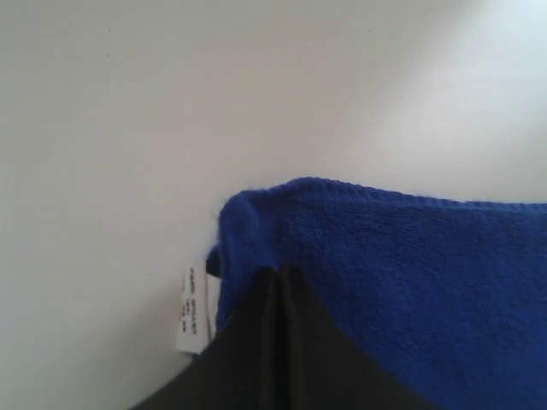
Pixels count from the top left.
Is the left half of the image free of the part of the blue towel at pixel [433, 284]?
yes
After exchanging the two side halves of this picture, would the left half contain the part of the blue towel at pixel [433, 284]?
yes
